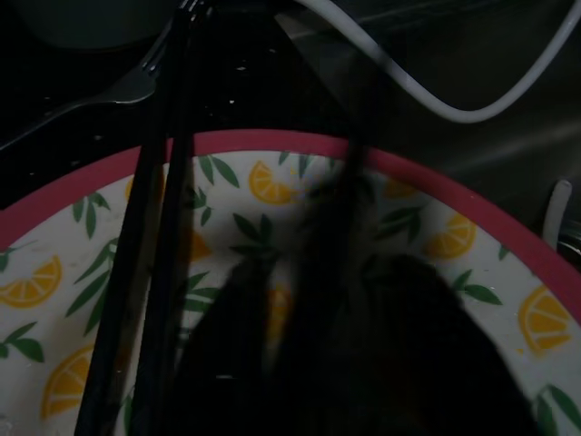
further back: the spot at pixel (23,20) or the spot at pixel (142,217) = spot at pixel (23,20)
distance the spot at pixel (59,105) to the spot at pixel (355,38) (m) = 0.181
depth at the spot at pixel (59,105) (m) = 0.175
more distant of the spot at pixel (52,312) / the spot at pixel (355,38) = spot at pixel (355,38)
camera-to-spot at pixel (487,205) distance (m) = 0.120
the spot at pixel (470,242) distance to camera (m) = 0.117
